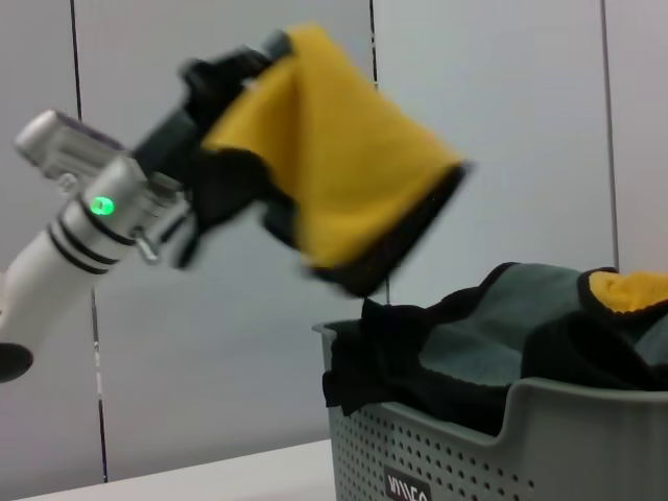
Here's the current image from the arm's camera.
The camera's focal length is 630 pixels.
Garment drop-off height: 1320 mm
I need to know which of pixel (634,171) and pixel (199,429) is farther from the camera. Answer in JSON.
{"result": "pixel (199,429)"}

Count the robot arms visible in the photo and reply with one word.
One

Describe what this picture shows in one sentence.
A white robot arm holds up a yellow and black cloth item beside a grey perforated basket filled with black, grey and yellow fabric.

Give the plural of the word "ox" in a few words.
The plural is "oxen".

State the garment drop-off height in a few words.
1320 mm

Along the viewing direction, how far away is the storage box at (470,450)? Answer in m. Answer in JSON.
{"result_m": 0.342}

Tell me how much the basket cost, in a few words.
Can't tell from the photo.

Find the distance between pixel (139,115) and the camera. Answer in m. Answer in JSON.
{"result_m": 0.778}

